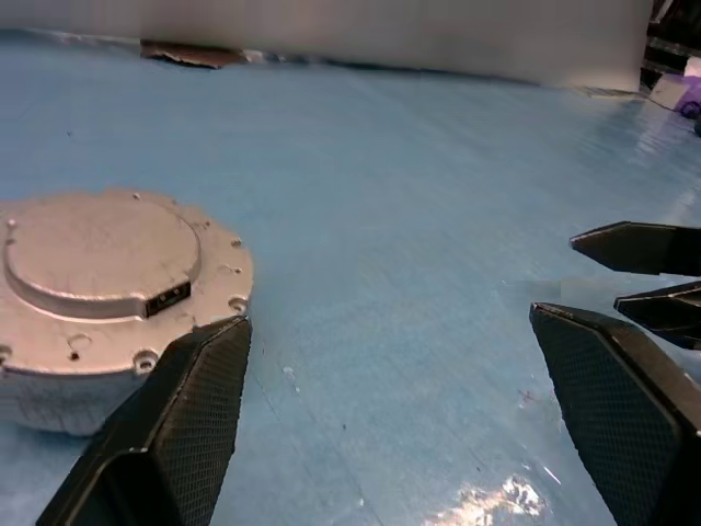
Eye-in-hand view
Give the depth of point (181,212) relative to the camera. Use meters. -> Its depth is about 0.188 m.
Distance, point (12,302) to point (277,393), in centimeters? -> It comes to 10.3 cm.
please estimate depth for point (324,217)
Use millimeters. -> Somewhere near 299 mm.
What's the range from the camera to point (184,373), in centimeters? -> About 7.2 cm.
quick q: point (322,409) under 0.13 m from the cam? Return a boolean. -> false
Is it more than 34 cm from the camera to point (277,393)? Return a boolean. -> false
